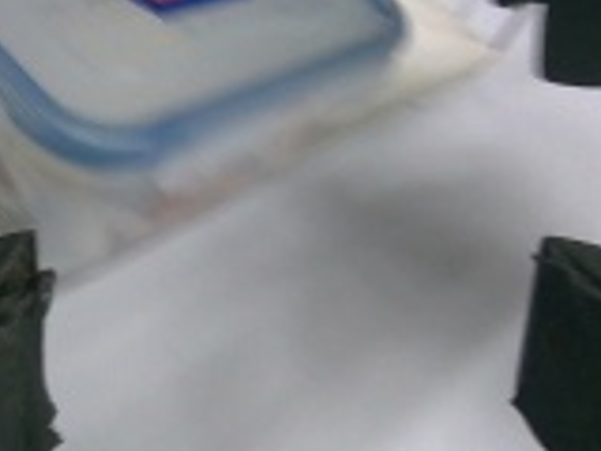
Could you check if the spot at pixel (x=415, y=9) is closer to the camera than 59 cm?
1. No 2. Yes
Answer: 2
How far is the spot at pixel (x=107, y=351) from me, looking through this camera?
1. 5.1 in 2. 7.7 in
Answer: 2
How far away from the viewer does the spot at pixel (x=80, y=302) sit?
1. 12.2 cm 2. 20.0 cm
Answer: 2
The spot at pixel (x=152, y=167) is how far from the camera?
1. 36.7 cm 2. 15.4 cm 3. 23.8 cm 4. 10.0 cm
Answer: 2
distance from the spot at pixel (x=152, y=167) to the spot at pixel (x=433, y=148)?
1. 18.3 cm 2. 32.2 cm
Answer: 1
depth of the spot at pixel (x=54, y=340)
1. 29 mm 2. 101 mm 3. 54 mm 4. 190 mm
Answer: 4
